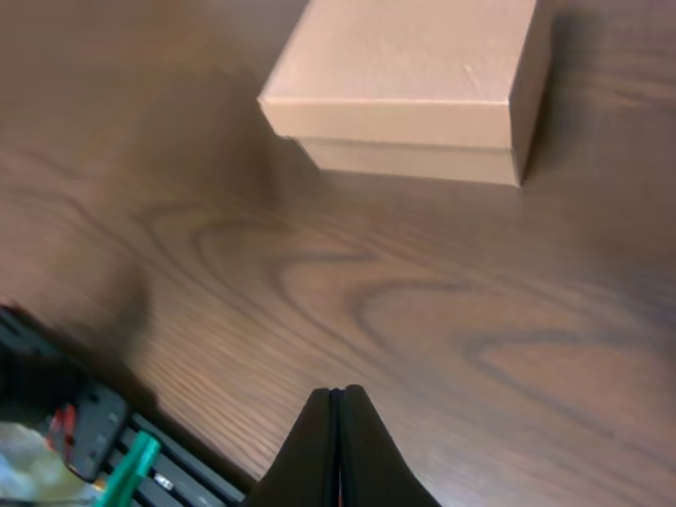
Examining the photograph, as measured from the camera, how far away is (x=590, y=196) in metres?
0.33

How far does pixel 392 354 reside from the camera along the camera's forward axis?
34.9 cm

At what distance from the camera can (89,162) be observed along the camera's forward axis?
631 mm

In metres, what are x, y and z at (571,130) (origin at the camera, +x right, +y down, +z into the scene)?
(0.186, -0.098, 0.361)

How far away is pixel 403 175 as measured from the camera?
408 mm

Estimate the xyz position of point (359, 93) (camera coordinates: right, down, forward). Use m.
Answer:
(0.016, -0.114, 0.325)

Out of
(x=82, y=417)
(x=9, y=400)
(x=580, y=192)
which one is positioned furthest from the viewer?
(x=82, y=417)

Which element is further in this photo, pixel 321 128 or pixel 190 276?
pixel 190 276

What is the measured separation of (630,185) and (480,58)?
144 millimetres

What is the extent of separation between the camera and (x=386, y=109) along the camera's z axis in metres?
0.32

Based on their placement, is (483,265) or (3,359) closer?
(483,265)

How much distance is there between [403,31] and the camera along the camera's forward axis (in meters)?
0.33

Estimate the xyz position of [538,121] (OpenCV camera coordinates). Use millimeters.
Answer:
(166, -109, 375)

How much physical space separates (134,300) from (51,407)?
12.5 centimetres

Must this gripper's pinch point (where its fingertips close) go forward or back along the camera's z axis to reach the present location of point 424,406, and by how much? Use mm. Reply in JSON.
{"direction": "forward", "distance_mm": 229}

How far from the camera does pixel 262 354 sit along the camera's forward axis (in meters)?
0.40

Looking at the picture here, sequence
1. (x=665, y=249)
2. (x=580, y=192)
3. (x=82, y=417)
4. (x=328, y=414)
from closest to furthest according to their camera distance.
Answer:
1. (x=328, y=414)
2. (x=665, y=249)
3. (x=580, y=192)
4. (x=82, y=417)

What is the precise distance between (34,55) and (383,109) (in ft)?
2.83

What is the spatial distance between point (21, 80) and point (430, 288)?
0.89 metres

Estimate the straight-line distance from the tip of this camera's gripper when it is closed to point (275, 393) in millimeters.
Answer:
297

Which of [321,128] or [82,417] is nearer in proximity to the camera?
[321,128]

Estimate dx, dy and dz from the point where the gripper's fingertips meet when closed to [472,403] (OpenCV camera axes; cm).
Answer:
(9.2, 6.8, 21.6)

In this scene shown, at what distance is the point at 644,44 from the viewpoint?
0.36 metres

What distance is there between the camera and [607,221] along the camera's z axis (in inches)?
12.69

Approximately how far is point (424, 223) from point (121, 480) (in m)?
0.32

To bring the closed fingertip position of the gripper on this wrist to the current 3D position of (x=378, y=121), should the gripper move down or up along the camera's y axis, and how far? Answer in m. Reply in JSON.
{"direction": "up", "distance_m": 0.131}

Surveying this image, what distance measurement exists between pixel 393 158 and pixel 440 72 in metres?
0.09
